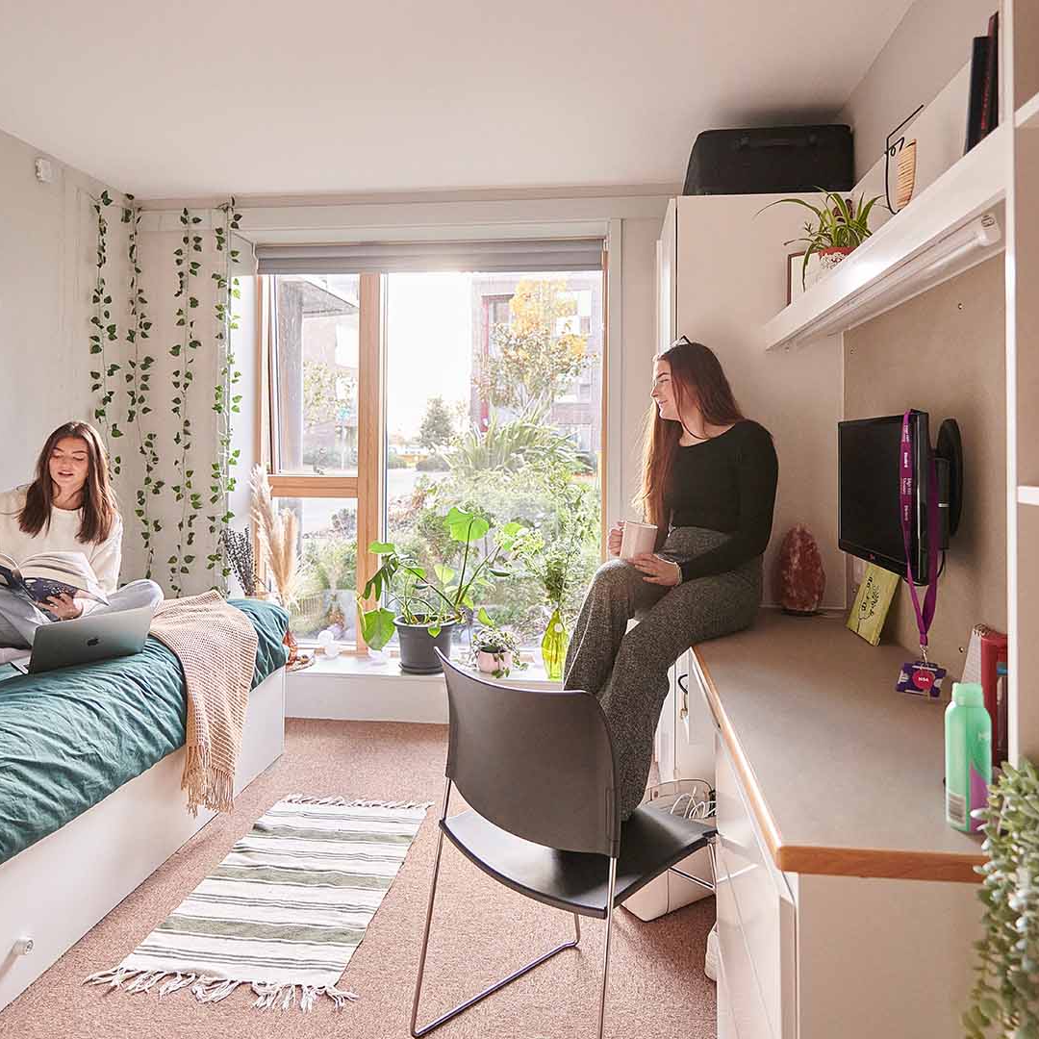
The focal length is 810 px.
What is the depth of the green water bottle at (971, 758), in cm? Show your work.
Endpoints: (967, 682), (967, 833)
Actual size ≈ 19.4 cm
Size in pixels = 833 - 682 = 151 px
Distance from the camera = focal length · actual size / size in pixels = 810 · 19.4 / 151 = 104.1 cm
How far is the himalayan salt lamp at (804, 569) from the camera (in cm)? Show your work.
Endpoints: (804, 525), (797, 614)
Actual size ≈ 28.0 cm
Size in pixels = √((804 - 797)² + (614 - 525)²) = 89 px
Distance from the camera = focal length · actual size / size in pixels = 810 · 28.0 / 89 = 254.8 cm
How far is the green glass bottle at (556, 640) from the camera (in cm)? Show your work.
Endpoints: (560, 609), (548, 680)
Actual size ≈ 33.6 cm
Size in pixels = √((560 - 548)² + (680 - 609)²) = 72 px
Distance from the camera = focal length · actual size / size in pixels = 810 · 33.6 / 72 = 378.0 cm
